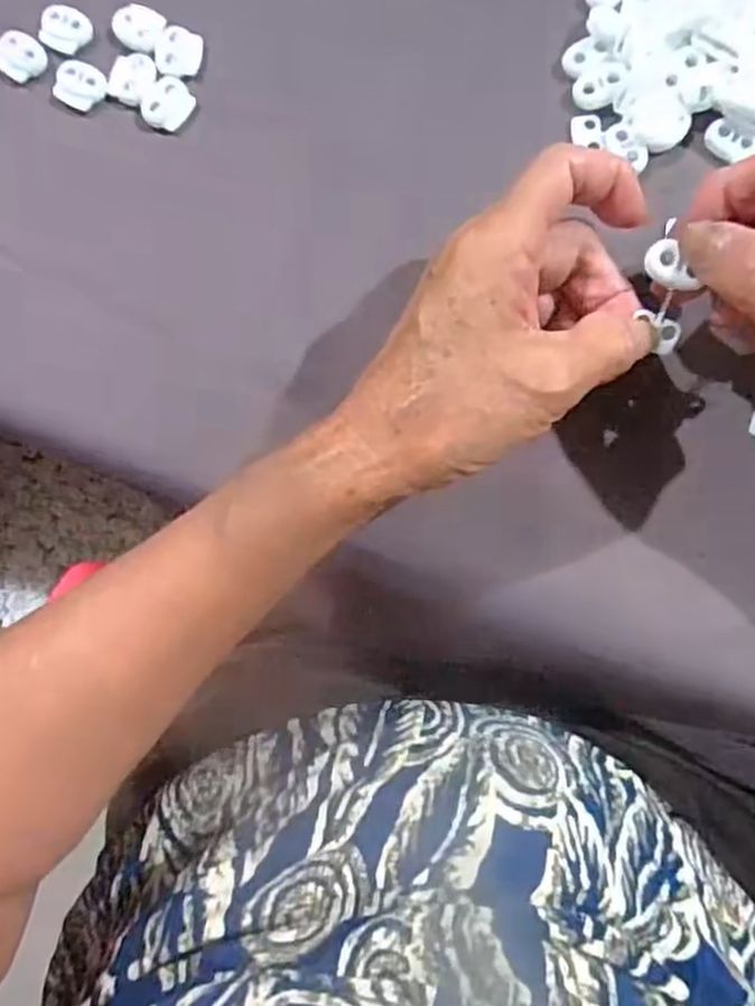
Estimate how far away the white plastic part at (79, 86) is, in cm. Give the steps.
Opposite edges: (55, 72), (105, 97)
Physical size: about 2.4 cm
Size in pixels = sqrt((105 - 55)^2 + (97 - 72)^2) = 56 px
Focal length: about 740 px
Distance from the camera = focal length * physical size / size in pixels = 740 * 2.4 / 56 = 31.7 cm
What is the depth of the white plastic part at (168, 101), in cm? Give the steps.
Opposite edges: (186, 85), (148, 126)
Physical size: about 2.4 cm
Size in pixels = sqrt((186 - 148)^2 + (126 - 85)^2) = 56 px
Distance from the camera = focal length * physical size / size in pixels = 740 * 2.4 / 56 = 31.7 cm
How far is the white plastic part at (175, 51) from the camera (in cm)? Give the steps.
Opposite edges: (179, 25), (179, 78)
Physical size: about 2.2 cm
Size in pixels = 78 - 25 = 53 px
Distance from the camera = focal length * physical size / size in pixels = 740 * 2.2 / 53 = 30.7 cm
